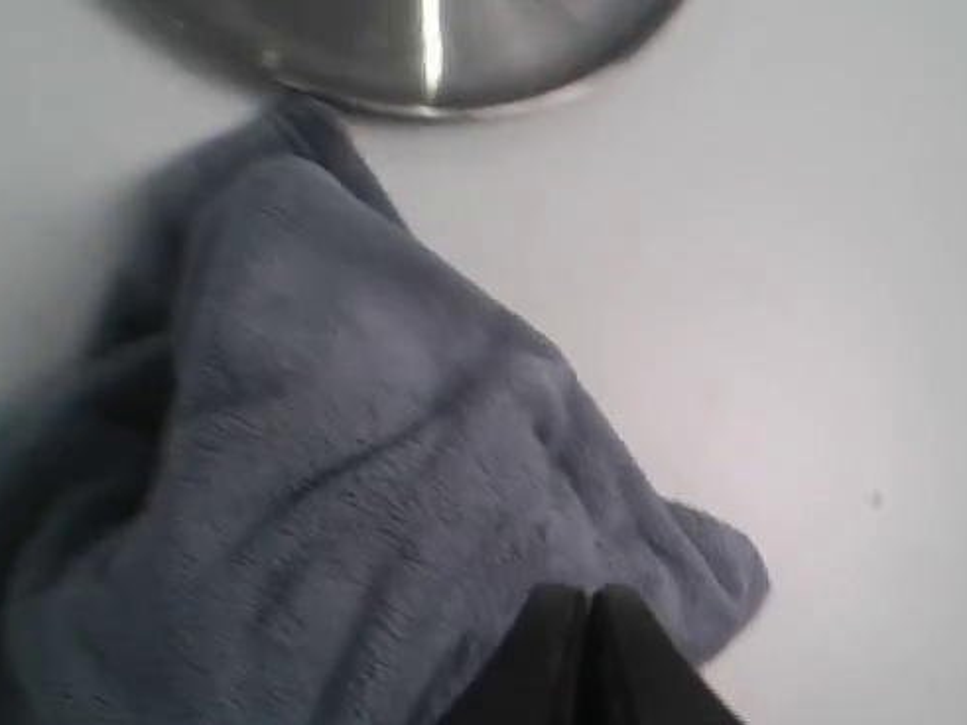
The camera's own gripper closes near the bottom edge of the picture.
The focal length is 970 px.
(1) hmm, the towel at pixel <280, 493>... left of my hand or right? Tell me briefly.
Solution: Left for the towel at pixel <280, 493>.
(2) Determine if the end effector, advanced 51 mm along its pointing direction, would still be short of the towel at pixel <280, 493>. Reply YES or NO.
Solution: YES
